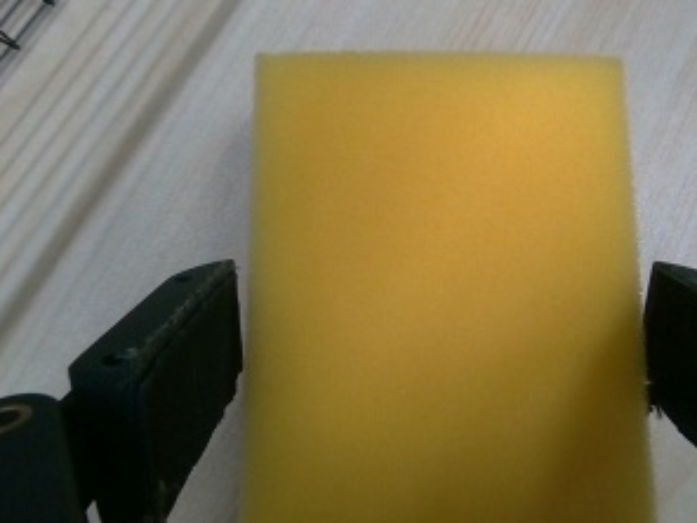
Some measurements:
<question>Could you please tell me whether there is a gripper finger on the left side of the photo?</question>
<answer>Yes, there is a gripper finger on the left side.</answer>
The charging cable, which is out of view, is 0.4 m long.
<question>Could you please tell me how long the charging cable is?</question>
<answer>0.4 m long.</answer>
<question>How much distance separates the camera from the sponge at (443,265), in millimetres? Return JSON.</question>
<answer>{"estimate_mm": 91}</answer>
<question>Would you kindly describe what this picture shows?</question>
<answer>A yellow, sponge-like block sits between two dark gripper fingers on a pale, wood-grained surface.</answer>
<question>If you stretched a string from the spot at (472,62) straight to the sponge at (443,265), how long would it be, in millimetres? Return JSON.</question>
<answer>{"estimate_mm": 39}</answer>
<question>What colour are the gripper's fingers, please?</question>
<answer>The gripper's fingers are black.</answer>
